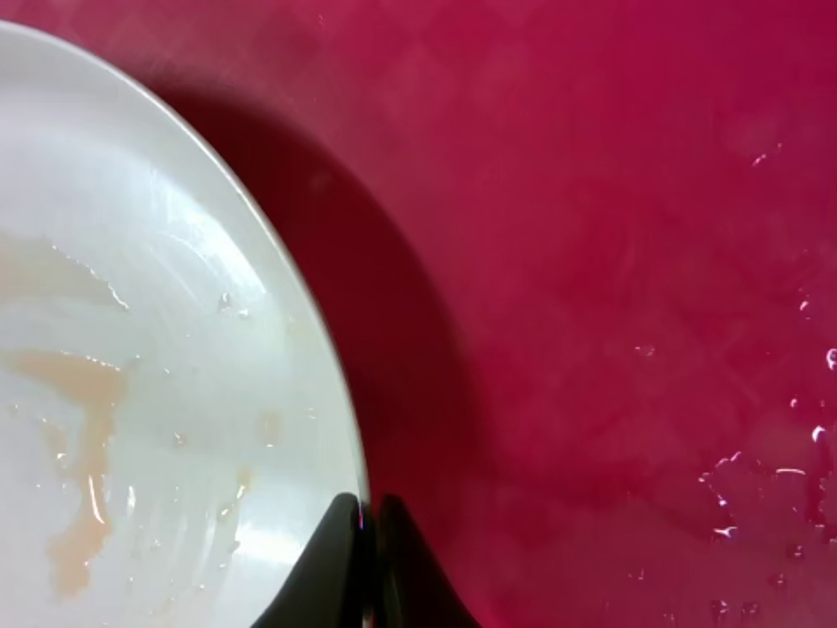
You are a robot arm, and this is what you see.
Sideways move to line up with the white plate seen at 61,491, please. For the white plate seen at 61,491: 7.2 cm left.
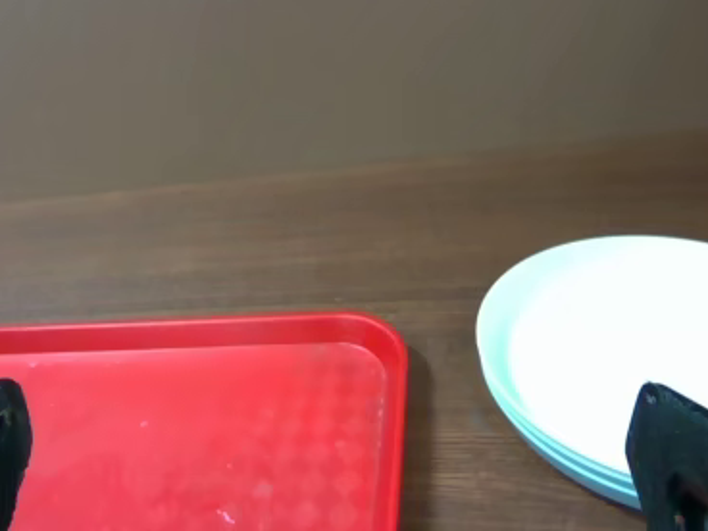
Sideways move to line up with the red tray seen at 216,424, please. For the red tray seen at 216,424: 6.4 cm left.
